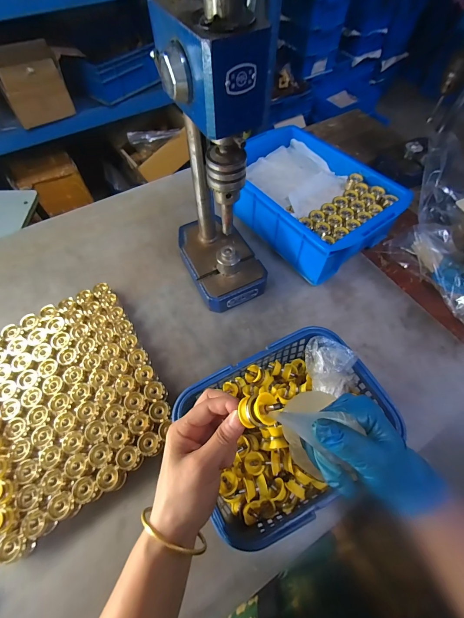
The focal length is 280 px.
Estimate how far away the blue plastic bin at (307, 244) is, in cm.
61.4
